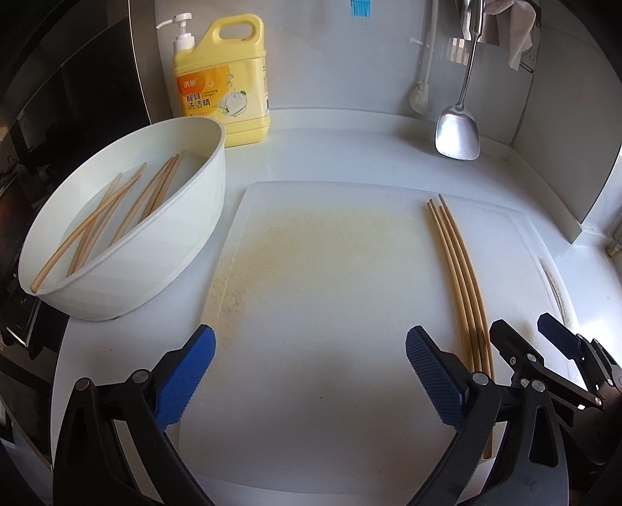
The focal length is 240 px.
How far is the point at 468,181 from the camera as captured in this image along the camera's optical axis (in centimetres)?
29.7

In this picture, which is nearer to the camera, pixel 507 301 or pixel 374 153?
pixel 507 301

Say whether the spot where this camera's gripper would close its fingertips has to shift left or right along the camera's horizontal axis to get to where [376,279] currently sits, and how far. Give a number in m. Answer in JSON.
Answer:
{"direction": "right", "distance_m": 0.049}

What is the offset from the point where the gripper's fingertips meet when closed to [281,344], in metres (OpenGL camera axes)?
(-0.019, -0.019, -0.015)

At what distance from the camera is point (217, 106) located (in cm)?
27.7

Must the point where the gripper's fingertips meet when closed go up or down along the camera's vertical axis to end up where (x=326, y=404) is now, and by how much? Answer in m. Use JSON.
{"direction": "down", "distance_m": 0.050}

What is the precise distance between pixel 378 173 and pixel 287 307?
0.217 m

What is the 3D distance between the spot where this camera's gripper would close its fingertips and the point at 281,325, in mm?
31

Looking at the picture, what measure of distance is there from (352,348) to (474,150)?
0.404 meters

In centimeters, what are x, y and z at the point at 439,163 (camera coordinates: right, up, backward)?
(20.7, 15.6, -32.3)

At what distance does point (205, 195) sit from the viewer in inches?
6.66

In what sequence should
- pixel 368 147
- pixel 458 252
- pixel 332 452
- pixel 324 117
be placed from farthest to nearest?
pixel 324 117
pixel 368 147
pixel 458 252
pixel 332 452

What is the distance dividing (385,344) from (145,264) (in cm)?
17.2

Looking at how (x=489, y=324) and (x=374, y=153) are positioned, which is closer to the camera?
(x=489, y=324)

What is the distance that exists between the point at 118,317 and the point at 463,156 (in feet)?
1.732

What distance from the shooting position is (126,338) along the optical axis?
0.150 metres

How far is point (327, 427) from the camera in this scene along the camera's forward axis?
0.371 feet

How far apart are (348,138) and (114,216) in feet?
1.196

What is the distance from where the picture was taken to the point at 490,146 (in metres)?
0.376

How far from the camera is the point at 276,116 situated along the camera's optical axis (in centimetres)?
36.8

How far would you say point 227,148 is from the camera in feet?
1.127

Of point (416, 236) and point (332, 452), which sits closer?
point (332, 452)

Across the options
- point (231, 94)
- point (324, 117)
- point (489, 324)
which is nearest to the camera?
point (489, 324)

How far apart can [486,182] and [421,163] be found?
12.7 centimetres

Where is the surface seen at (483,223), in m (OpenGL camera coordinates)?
(0.201, 0.043, -0.222)

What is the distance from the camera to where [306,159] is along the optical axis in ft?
1.003

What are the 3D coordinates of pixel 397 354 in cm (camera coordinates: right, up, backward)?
(5.7, -6.1, -14.0)
